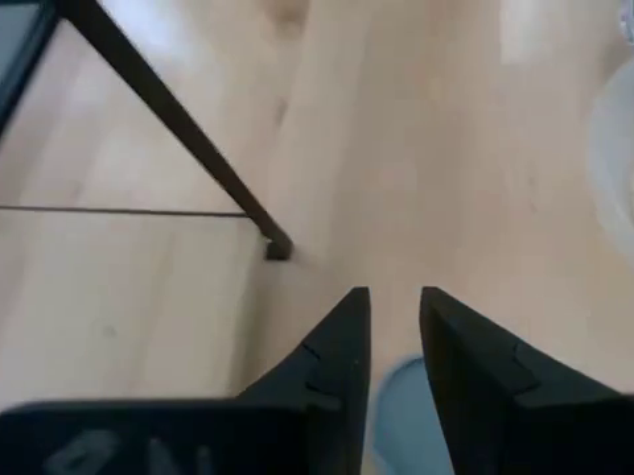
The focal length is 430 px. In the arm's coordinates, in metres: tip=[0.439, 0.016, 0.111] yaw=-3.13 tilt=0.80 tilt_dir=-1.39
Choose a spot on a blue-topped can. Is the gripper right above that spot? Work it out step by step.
Blue-topped can: at (403, 412)
Going straight down, the gripper lands at: (422, 369)
Error right in the image ≈ -0.011 m
Error up in the image ≈ -0.020 m
Image right, in the arm's axes = (cos(yaw), sin(yaw)) = (cos(-3.13), sin(-3.13)) = (-1.000, -0.012)
Image up, in the arm's axes = (-sin(yaw), cos(yaw)) = (0.012, -1.000)
Move = error right * image right + error up * image up = -0.011 * (-1.000, -0.012) + (-0.020) * (0.012, -1.000) = (0.011, 0.020) m
New position = tip + move = (0.439, 0.016) + (0.011, 0.020) = (0.450, 0.036) m
Length of the move = sqrt(0.011^2 + 0.020^2) = 0.023 m
Lined up (within 0.02 m)? 0.023 >= 0.02, so no
